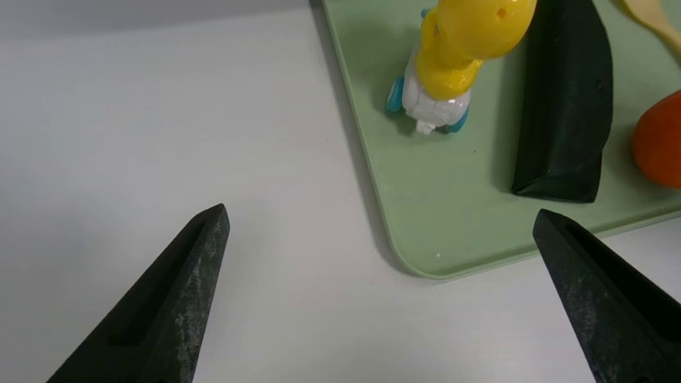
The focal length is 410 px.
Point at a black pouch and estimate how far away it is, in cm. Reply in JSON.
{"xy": [568, 78], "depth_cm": 29.1}
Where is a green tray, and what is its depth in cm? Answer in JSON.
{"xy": [458, 222], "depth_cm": 29.9}
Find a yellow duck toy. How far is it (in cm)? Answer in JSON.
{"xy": [472, 31], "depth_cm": 21.7}
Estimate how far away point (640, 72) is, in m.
0.36
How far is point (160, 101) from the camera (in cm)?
27.8
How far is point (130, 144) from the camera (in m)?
0.27
